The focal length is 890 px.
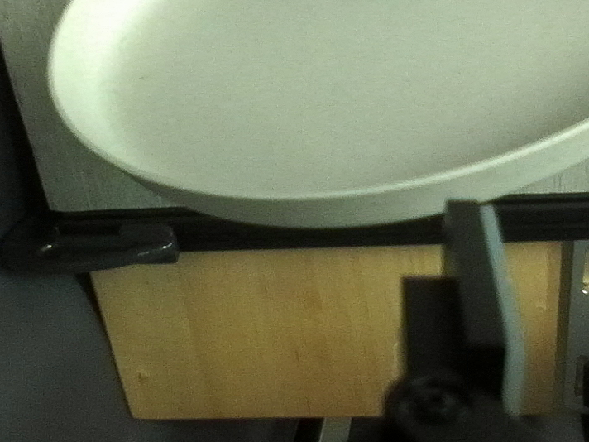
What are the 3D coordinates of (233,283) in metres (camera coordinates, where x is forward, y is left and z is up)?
(0.554, 0.036, -0.039)

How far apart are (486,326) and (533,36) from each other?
0.717 feet

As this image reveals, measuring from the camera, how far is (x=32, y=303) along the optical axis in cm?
54.7

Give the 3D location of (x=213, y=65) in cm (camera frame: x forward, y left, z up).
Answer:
(34.1, 3.0, 5.8)

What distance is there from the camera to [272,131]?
30.2cm

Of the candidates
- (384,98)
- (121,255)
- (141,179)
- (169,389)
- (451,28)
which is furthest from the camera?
(169,389)

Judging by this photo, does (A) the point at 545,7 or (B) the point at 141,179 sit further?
(A) the point at 545,7

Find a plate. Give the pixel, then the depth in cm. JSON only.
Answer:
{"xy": [422, 13], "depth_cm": 33.5}

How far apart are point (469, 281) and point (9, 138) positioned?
46.9cm

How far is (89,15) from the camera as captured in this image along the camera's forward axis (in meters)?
0.356

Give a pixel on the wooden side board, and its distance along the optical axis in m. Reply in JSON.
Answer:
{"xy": [274, 336], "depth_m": 0.567}

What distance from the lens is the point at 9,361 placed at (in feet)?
1.711

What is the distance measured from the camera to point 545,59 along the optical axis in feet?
0.961

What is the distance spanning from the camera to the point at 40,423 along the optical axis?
0.539 m

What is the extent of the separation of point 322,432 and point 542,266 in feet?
1.263

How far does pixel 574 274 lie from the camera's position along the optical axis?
49.8 cm

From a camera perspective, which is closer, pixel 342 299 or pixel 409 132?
pixel 409 132

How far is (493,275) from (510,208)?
0.378 meters

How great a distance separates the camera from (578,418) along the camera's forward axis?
1.813 feet
